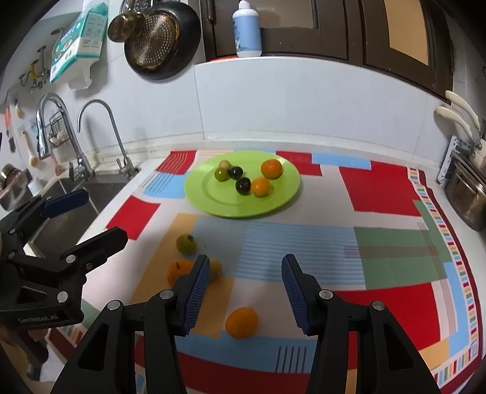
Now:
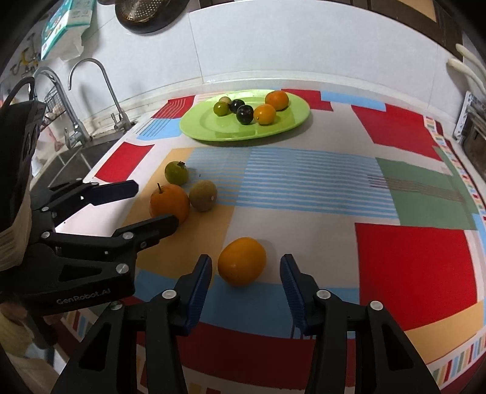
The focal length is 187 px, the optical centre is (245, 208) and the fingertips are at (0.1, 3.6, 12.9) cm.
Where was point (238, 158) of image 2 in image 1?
[237, 231]
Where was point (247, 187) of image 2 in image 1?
[244, 261]
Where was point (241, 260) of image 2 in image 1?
[241, 322]
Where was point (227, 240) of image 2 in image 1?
[229, 309]
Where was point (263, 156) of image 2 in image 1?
[258, 231]
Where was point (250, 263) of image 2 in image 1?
[247, 323]
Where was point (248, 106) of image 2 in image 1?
[246, 178]
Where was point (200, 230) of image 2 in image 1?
[208, 299]
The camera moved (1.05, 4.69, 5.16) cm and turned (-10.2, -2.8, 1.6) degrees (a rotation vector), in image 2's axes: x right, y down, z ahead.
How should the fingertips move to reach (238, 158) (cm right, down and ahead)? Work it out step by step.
In image 1: (237, 231)
Lens distortion: small
With the camera's turn undone = (237, 231) rotated by (10.2, 2.8, -1.6) degrees = (246, 198)
Disparity in y = 198 - 158 = 40 px
Pixels from centre = 198 - 208 = -10 px
Depth = (focal length * move down - pixels from centre * move ahead) / disparity = (187 * 4.69 - (-10) * 5.16) / 40 = (877.03 - (-51.6)) / 40 = 928.63 / 40 = 23.2 cm
Right of the camera ~ -1.0 cm
Down from the camera ~ -6.4 cm
From the fingertips = (right, down, depth) - fingertips = (-1.0, -6.4, 23.2) - (0.1, 3.6, 12.9) = (-1.1, -10.0, 10.3) cm
Would the fingertips close on that exact spot? no
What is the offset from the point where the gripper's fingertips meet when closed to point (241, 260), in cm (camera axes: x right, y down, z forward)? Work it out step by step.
In image 1: (241, 322)
Lens distortion: too large to triangulate
Depth by eye ~ 11.4 cm
Right of the camera = (x - centre x) * depth / focal length = (241 - 245) * 11.4 / 187 = -0.2 cm
Down from the camera = (y - centre y) * depth / focal length = (260 - 208) * 11.4 / 187 = 3.2 cm
From the fingertips = (right, down, depth) - fingertips = (-0.2, 3.2, 11.4) - (0.1, 3.6, 12.9) = (-0.3, -0.4, -1.5) cm
Would the fingertips close on that exact spot? yes
